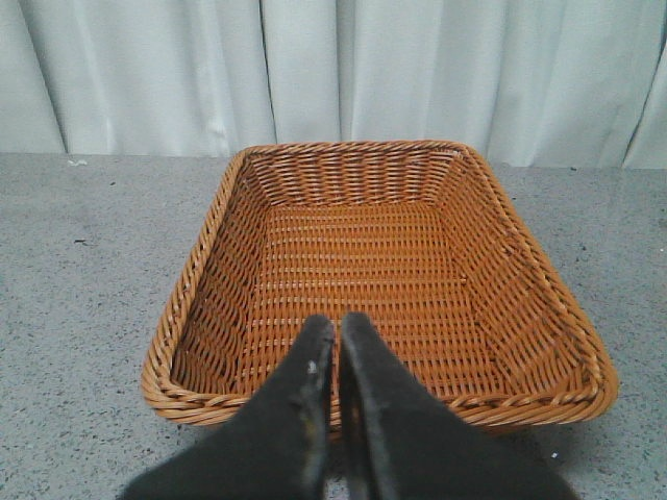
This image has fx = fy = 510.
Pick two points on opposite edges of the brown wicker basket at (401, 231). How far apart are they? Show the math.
Real span ≈ 24.2 cm
Edges: (179, 280), (565, 287)
Apparent span = sqrt((565 - 179)^2 + (287 - 280)^2) = 386 px
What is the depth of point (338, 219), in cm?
50.3
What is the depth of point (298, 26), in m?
0.57
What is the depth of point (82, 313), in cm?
40.6
